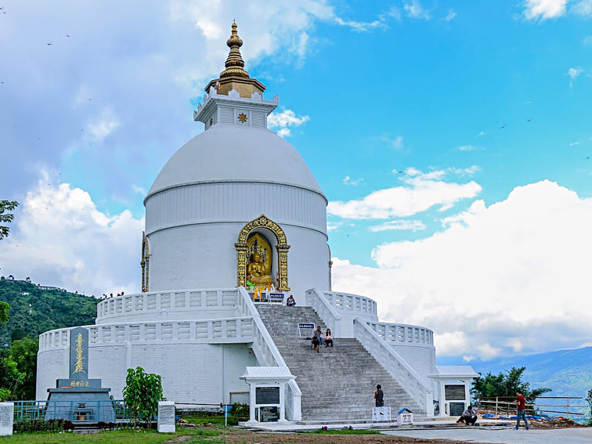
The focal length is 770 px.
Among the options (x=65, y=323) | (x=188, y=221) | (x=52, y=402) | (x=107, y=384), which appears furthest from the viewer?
(x=65, y=323)

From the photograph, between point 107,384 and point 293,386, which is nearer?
point 293,386

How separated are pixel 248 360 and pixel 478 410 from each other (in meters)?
8.97

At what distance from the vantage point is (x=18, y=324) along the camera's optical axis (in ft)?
177

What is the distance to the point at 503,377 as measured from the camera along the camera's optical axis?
35.6 m

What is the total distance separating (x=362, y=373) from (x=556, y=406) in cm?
656

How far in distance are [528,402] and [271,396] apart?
1509cm

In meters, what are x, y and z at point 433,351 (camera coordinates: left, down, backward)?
(-5.29, 5.01, -29.77)

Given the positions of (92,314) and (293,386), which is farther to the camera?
(92,314)

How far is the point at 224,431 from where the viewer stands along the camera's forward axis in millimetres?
17513

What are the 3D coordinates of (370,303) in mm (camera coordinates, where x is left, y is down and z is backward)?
(-2891, 3185, -30167)

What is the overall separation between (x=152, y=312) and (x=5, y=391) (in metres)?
5.56

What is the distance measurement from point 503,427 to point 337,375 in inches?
190

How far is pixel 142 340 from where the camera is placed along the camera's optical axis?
24.5 m

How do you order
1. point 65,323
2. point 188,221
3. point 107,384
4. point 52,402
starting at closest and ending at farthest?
point 52,402 < point 107,384 < point 188,221 < point 65,323

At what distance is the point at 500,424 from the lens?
20660mm

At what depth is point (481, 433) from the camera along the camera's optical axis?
17.7 meters

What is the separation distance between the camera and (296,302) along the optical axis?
30.7 metres

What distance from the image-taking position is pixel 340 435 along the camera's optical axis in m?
16.4

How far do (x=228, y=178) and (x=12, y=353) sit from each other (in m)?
17.0

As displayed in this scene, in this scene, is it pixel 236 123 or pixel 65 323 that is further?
pixel 65 323

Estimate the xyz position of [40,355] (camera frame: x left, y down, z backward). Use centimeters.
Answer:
(973, 506, -2900)

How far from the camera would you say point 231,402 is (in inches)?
901
